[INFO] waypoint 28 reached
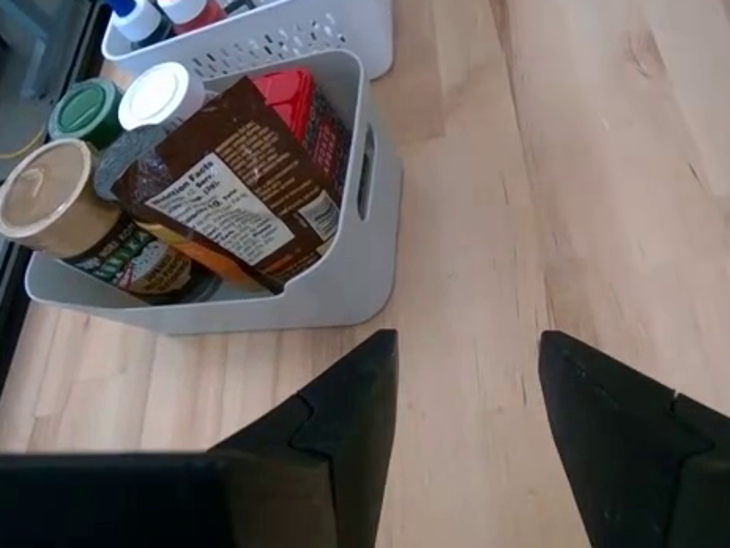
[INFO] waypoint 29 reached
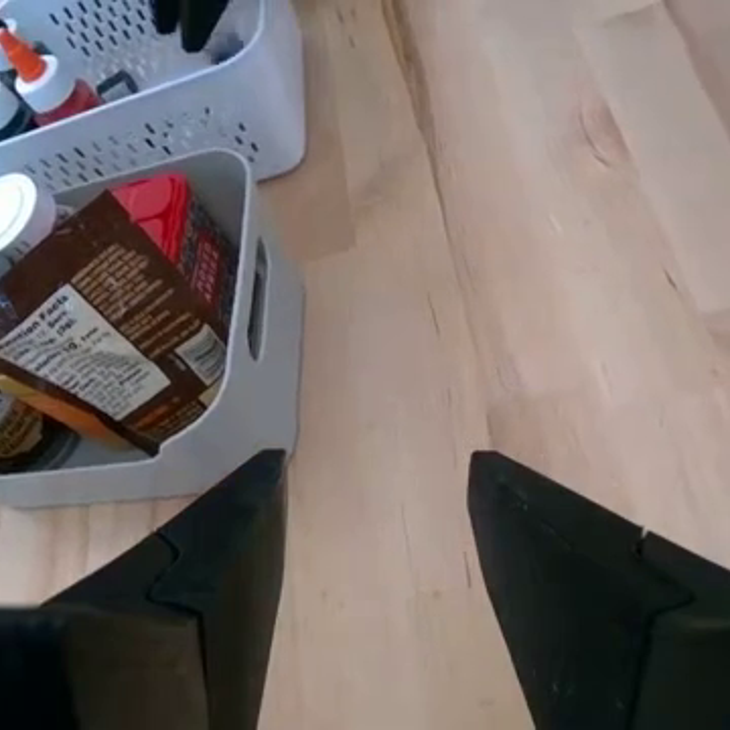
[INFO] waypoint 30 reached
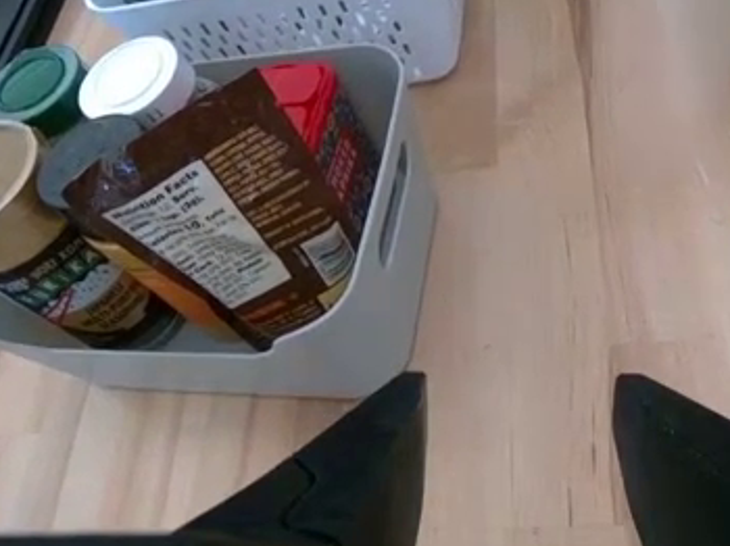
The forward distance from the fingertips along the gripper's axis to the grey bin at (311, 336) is 4.5 inches.
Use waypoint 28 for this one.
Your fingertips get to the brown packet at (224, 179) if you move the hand 4.1 inches left, 0.5 inches up and 5.6 inches forward.
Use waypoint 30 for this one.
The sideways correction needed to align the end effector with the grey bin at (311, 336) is 2.4 inches left.
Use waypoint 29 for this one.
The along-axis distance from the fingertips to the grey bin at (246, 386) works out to 5.4 inches.
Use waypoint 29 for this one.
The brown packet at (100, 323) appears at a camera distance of 10.0 inches.
